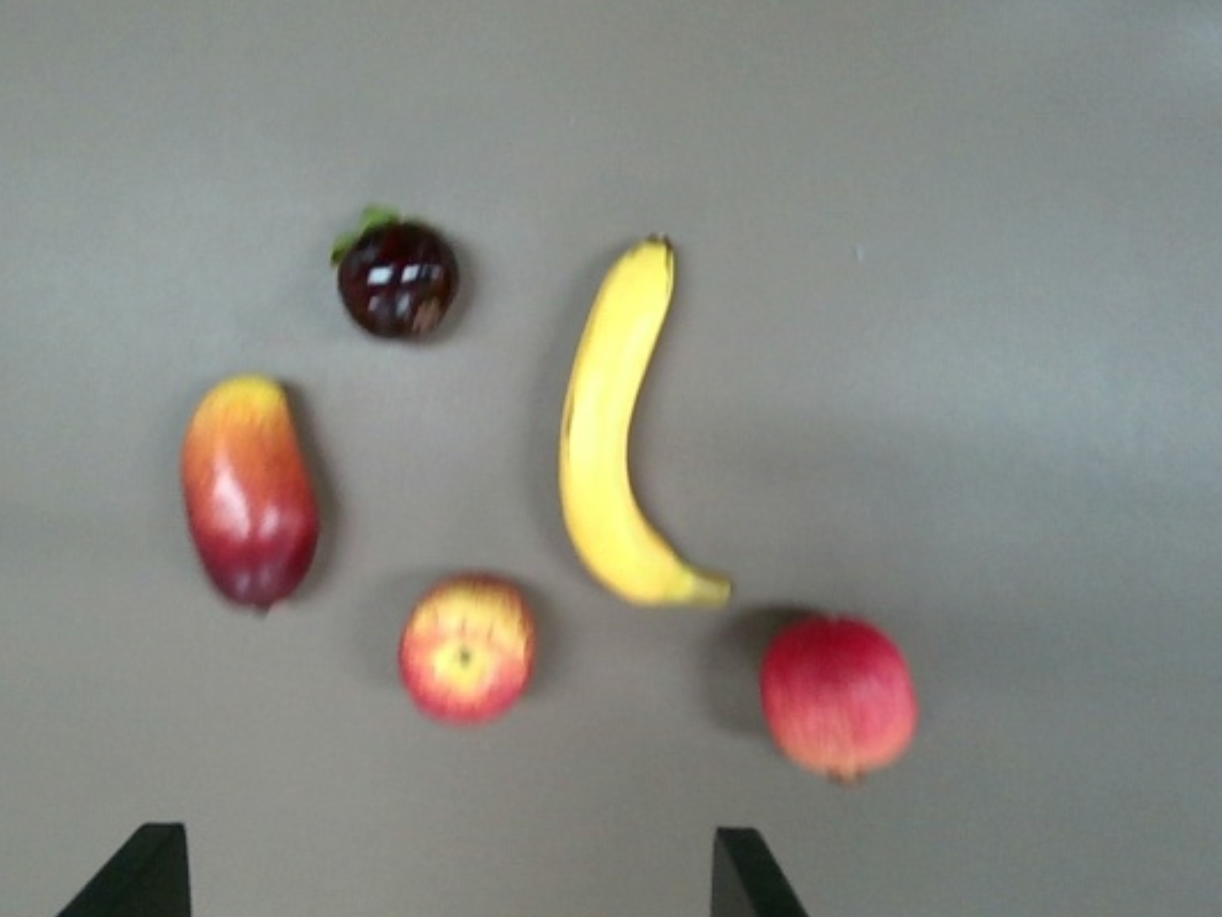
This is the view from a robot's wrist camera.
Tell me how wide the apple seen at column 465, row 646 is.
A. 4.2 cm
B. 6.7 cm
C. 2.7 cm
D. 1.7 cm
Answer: B
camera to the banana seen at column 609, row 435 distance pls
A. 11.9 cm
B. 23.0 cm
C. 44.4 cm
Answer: C
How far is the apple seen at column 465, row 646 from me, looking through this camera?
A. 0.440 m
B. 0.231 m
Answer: A
